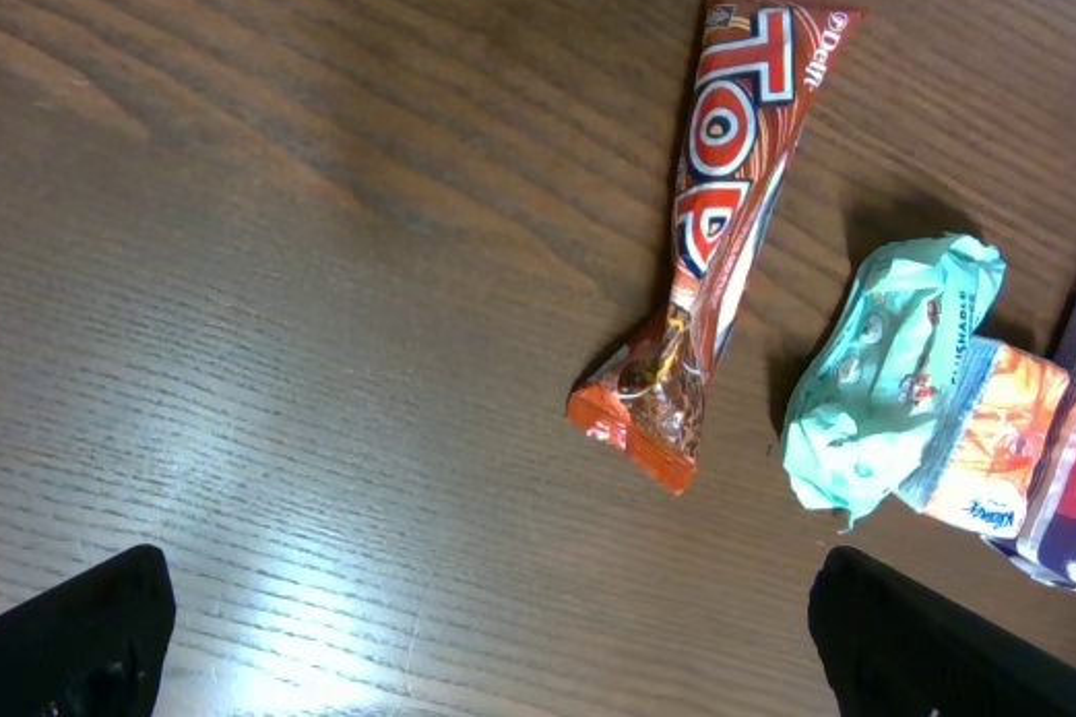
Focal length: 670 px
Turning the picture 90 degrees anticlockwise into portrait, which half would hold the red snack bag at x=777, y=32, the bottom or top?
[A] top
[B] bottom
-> [A] top
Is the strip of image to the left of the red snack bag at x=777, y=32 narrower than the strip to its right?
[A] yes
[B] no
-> [B] no
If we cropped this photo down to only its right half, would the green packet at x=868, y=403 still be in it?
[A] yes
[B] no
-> [A] yes
